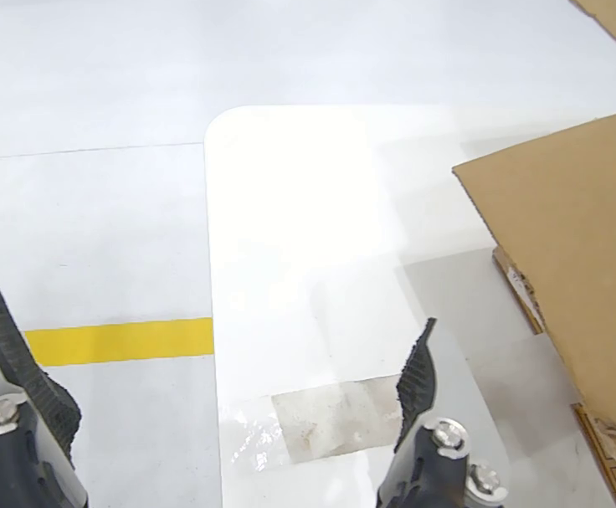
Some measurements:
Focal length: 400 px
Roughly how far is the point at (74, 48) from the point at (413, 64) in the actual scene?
127 centimetres.
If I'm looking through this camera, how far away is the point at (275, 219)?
35 centimetres.
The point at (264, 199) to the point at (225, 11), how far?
164 centimetres.
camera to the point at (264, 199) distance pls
36 centimetres.
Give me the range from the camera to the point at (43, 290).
91 centimetres.
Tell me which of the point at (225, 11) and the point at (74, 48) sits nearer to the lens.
The point at (74, 48).
